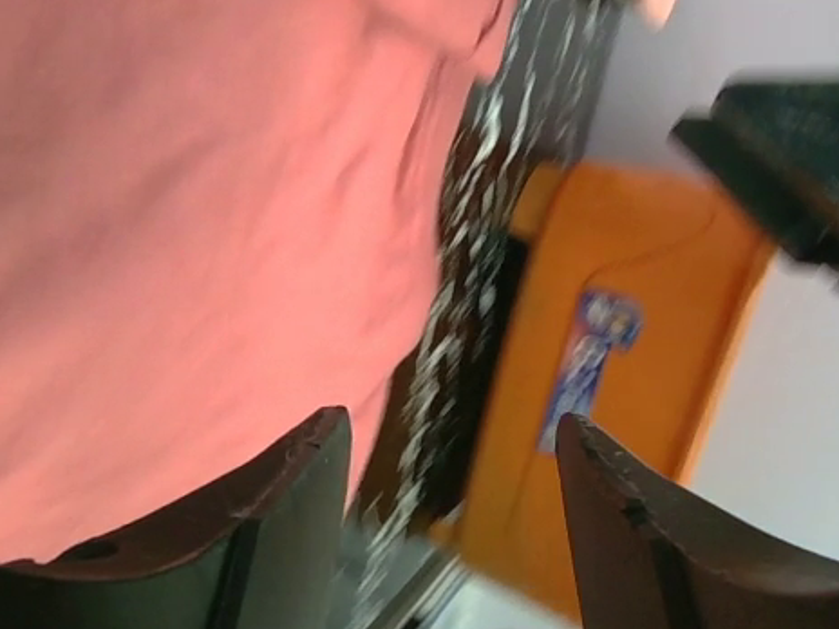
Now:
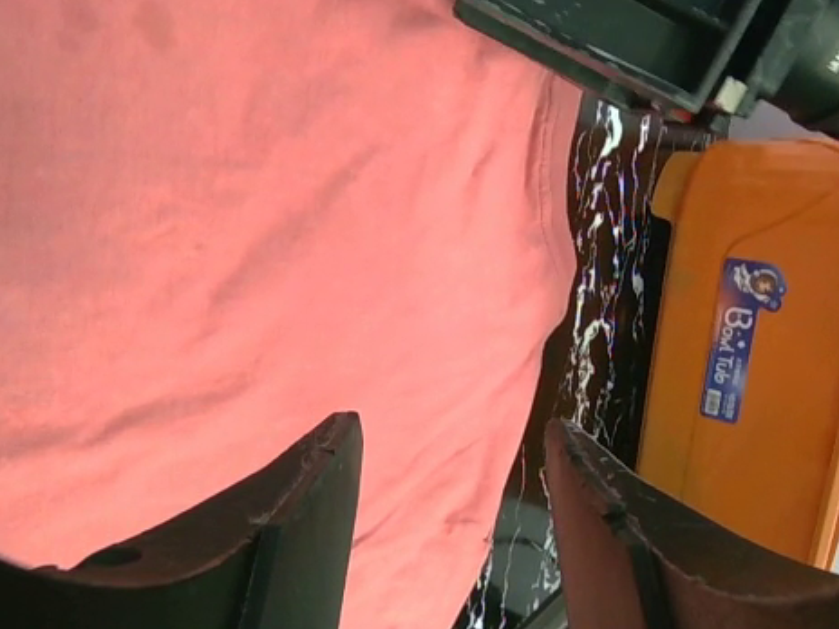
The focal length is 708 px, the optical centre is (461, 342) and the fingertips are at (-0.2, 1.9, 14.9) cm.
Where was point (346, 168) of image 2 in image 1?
[179, 160]
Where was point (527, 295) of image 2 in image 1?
[383, 320]
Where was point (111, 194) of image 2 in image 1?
out of view
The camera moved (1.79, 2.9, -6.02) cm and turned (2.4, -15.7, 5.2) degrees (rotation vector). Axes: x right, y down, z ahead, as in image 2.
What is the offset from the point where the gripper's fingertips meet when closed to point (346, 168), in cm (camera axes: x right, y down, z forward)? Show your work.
Match in image 1: (179, 160)
Lens distortion: small
Corrected for the turn = (179, 160) rotated by (-2.4, 15.7, -5.2) degrees = (375, 218)
Shift in y = 218 − 168 = 50 px
Pixels from centre = 218 − 342 = -124 px
Depth = (focal length × move down − pixels from centre × move ahead) / shift = (708 × 2.9 − (-124) × (-6.02)) / 50 = (2053.2 − 746.48) / 50 = 1306.72 / 50 = 26.1 cm
Right of the camera = (x − centre x) × depth / focal length = (346 − 461) × 26.1 / 708 = -4.2 cm
Down from the camera = (y − centre y) × depth / focal length = (168 − 342) × 26.1 / 708 = -6.4 cm
Offset = (right, down, depth) − fingertips = (-4.2, -6.4, 26.1) − (-0.2, 1.9, 14.9) = (-4.0, -8.3, 11.2) cm
Between the fingers? no
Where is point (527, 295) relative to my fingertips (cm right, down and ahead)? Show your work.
Match in image 1: (383, 320)
Lens distortion: small
Corrected for the turn = (383, 320) rotated by (-2.4, 15.7, -5.2) degrees = (578, 348)
Shift in y = 348 − 295 = 53 px
Pixels from centre = 348 − 342 = 6 px
Depth = (focal length × move down − pixels from centre × move ahead) / shift = (708 × 2.9 − 6 × (-6.02)) / 53 = (2053.2 − (-36.12)) / 53 = 2089.32 / 53 = 39.4 cm
Right of the camera = (x − centre x) × depth / focal length = (527 − 461) × 39.4 / 708 = 3.7 cm
Down from the camera = (y − centre y) × depth / focal length = (295 − 342) × 39.4 / 708 = -2.6 cm
Offset = (right, down, depth) − fingertips = (3.7, -2.6, 39.4) − (-0.2, 1.9, 14.9) = (3.9, -4.5, 24.5) cm
Between the fingers? no
